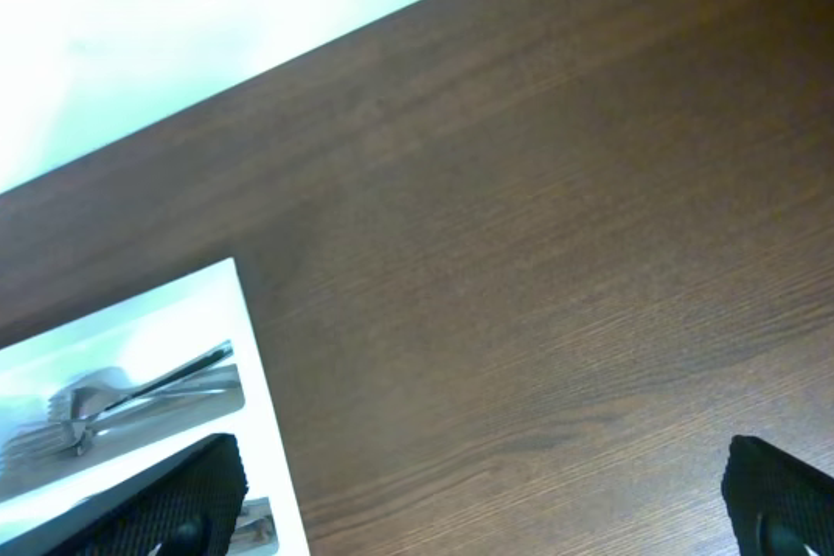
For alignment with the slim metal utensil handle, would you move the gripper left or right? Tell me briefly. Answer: I'm going with left.
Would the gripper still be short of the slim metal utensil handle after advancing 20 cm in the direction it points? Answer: yes
